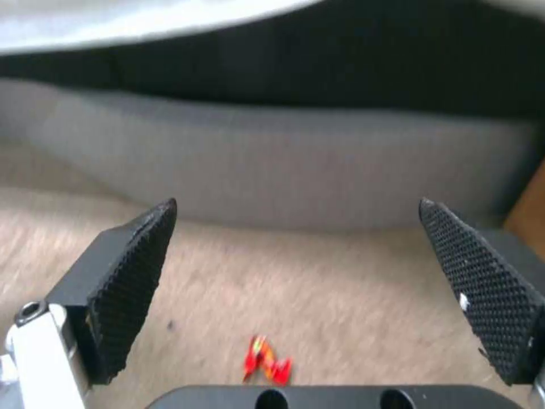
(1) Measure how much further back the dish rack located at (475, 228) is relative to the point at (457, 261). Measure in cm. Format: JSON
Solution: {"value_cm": null}
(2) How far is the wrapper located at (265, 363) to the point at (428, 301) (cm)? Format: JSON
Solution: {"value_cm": 29.5}
